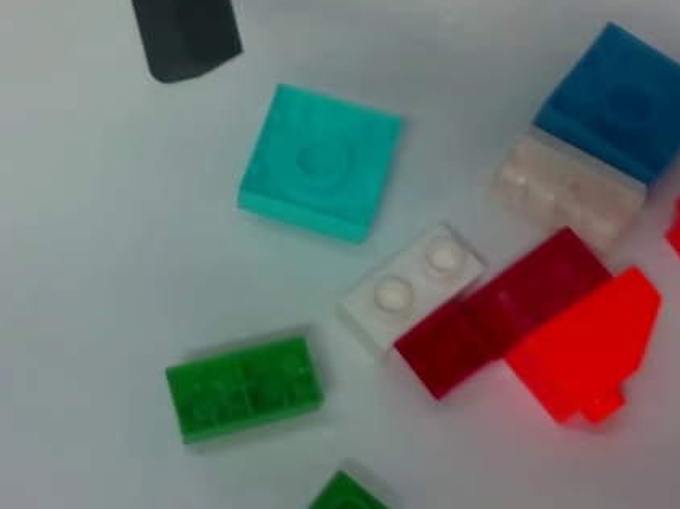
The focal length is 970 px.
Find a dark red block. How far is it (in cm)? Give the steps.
Position in the image: (556, 273)
Edge pixels: (477, 333), (590, 251)
Size in the image = √((590 - 477)² + (333 - 251)²) = 140 px
Actual size ≈ 3.2 cm
Distance from the camera = focal length × actual size / size in the image = 970 × 3.2 / 140 = 22.2 cm
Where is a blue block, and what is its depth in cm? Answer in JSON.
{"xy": [629, 107], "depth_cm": 23.5}
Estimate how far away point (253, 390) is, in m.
0.212
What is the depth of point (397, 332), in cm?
21.9
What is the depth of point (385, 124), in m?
0.236
